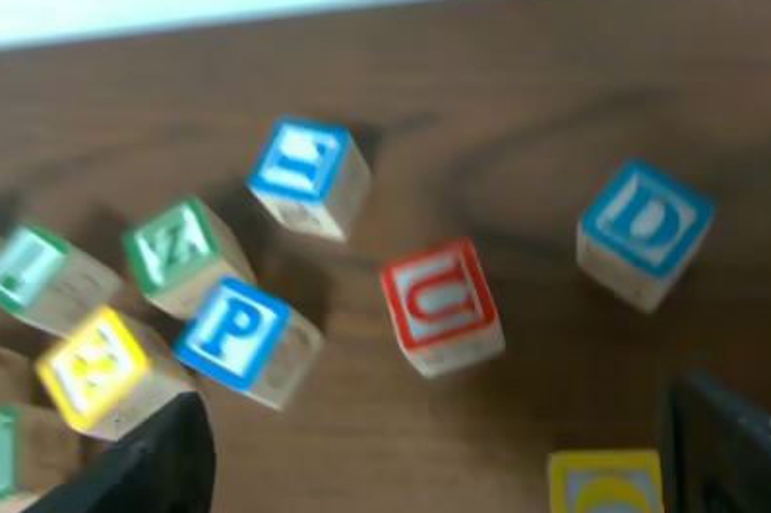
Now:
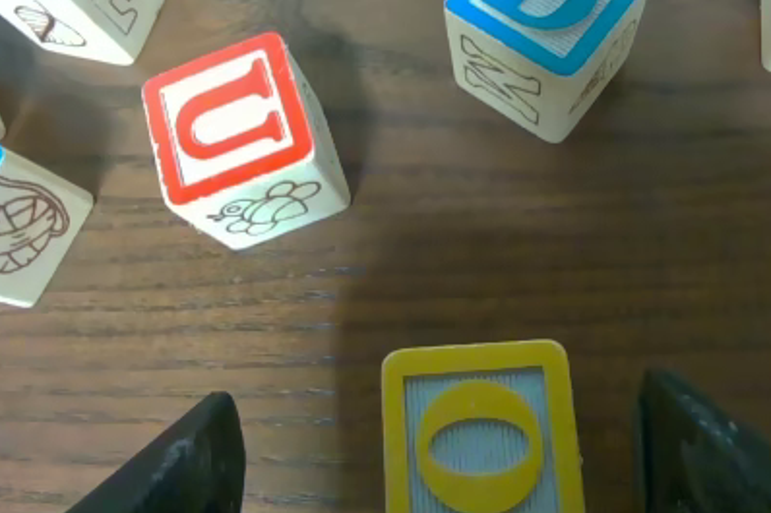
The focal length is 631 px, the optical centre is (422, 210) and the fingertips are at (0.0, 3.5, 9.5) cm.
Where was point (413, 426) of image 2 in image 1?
[571, 505]
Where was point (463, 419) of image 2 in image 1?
[603, 502]
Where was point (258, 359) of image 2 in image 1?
[450, 455]
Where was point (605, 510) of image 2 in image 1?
out of view
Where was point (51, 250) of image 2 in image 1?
[297, 371]
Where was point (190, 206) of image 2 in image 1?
[416, 352]
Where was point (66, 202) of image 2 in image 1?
[311, 338]
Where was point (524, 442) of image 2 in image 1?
out of view
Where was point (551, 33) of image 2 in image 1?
[649, 249]
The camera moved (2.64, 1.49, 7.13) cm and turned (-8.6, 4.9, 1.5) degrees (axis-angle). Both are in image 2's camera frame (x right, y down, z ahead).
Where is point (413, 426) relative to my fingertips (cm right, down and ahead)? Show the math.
Same point in image 1: (571, 505)
Lens distortion: small
Without the rotation = (571, 505) rotated by (8.6, -4.9, -1.5) degrees = (514, 390)
Shift in x = 514 - 413 = 101 px
Pixels from centre = 514 - 422 = 92 px
Depth = (focal length × move right - pixels from centre × move ahead) / shift = (631 × 2.64 - 92 × 7.13) / 101 = (1665.84 - 655.96) / 101 = 1009.88 / 101 = 10.0 cm
Right of the camera = (x - centre x) × depth / focal length = (413 - 422) × 10.0 / 631 = -0.1 cm
Down from the camera = (y - centre y) × depth / focal length = (426 - 210) × 10.0 / 631 = 3.4 cm
Offset = (right, down, depth) - fingertips = (-0.1, 3.4, 10.0) - (0.0, 3.5, 9.5) = (-0.1, -0.1, 0.5) cm
Would closing now pinch that exact spot? yes
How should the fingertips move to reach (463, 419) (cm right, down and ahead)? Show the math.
Same point in image 1: (603, 502)
Lens distortion: small
Without the rotation = (603, 502) rotated by (8.6, -4.9, -1.5) degrees = (544, 385)
Shift in x = 544 - 463 = 81 px
Pixels from centre = 544 - 422 = 122 px
Depth = (focal length × move right - pixels from centre × move ahead) / shift = (631 × 2.64 - 122 × 7.13) / 81 = (1665.84 - 869.86) / 81 = 795.98 / 81 = 9.8 cm
Right of the camera = (x - centre x) × depth / focal length = (463 - 422) × 9.8 / 631 = 0.6 cm
Down from the camera = (y - centre y) × depth / focal length = (419 - 210) × 9.8 / 631 = 3.2 cm
Offset = (right, down, depth) - fingertips = (0.6, 3.2, 9.8) - (0.0, 3.5, 9.5) = (0.6, -0.3, 0.3) cm
Would closing now pinch that exact spot? yes
